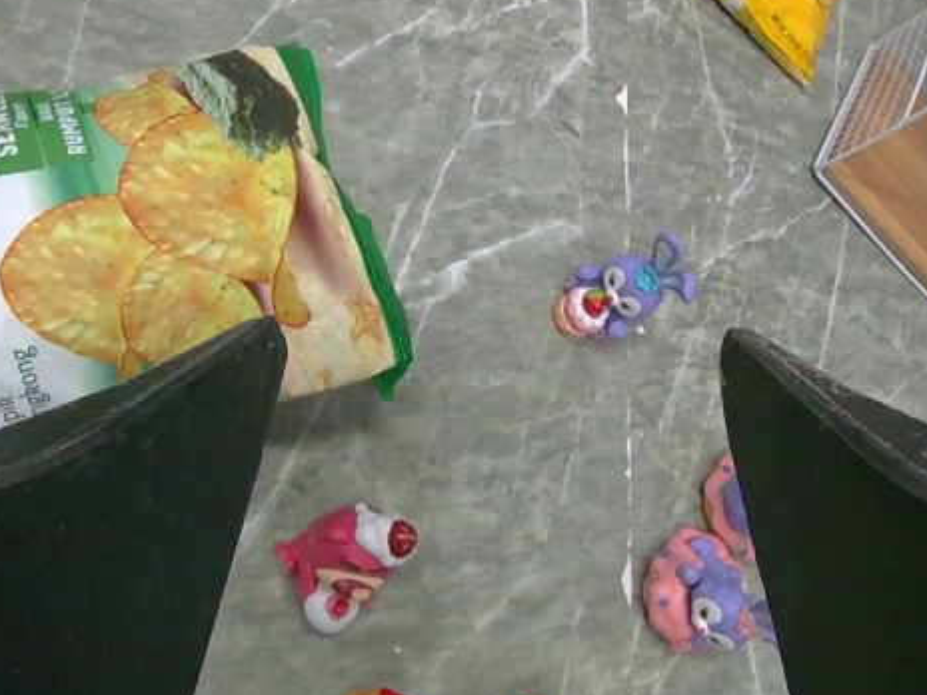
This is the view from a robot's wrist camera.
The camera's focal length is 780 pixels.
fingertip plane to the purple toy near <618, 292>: 16.7 cm
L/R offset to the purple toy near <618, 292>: 5.2 cm right
